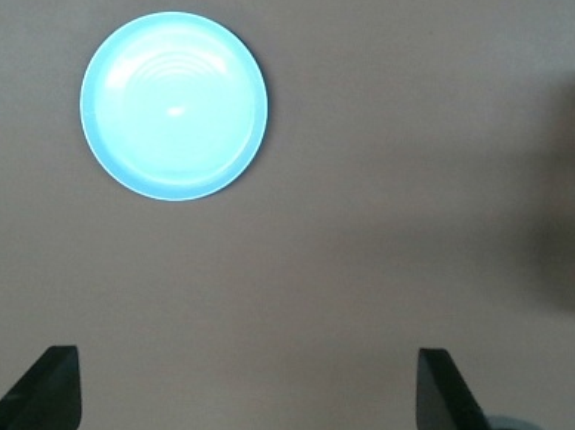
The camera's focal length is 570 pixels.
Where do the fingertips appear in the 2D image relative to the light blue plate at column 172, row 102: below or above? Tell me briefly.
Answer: In the 2D image, the fingertips are below the light blue plate at column 172, row 102.
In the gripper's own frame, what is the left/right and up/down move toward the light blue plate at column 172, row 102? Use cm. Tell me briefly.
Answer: Translate 10.2 centimeters to the left and 8.8 centimeters up.
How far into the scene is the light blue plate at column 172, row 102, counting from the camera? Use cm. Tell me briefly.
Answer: About 57.3 centimeters.
